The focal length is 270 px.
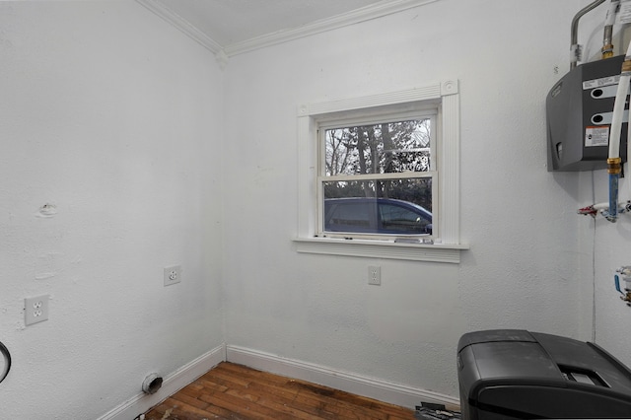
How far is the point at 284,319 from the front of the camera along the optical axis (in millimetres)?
2166

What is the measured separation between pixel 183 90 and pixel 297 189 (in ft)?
3.69

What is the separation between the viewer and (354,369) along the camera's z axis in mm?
1943

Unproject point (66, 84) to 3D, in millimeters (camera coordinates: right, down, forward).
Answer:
(-1279, -646, 1411)

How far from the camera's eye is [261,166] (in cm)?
225

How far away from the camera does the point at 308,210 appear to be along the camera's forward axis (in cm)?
210

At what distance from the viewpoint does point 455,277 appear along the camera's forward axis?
1.70 meters

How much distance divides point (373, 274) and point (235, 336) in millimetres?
1338

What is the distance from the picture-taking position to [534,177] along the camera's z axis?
155cm

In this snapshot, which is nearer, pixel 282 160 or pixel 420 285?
pixel 420 285

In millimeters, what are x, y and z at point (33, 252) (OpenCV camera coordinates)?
(-1332, 202, 1295)

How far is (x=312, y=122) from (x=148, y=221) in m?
1.35

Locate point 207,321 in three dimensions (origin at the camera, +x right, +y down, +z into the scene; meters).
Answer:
(-0.88, 0.91, 2.24)

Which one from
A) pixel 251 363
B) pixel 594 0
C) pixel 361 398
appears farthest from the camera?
pixel 251 363

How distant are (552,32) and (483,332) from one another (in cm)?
164

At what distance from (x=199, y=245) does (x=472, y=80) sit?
222 centimetres

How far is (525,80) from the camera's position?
1559 millimetres

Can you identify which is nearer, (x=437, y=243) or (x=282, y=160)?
(x=437, y=243)

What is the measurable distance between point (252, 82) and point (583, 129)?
2116 millimetres

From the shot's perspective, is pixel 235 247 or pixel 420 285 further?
pixel 235 247

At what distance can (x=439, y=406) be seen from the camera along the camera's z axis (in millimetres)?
1677

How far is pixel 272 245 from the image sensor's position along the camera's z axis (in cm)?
221

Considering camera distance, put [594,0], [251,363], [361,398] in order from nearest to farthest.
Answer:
[594,0] → [361,398] → [251,363]
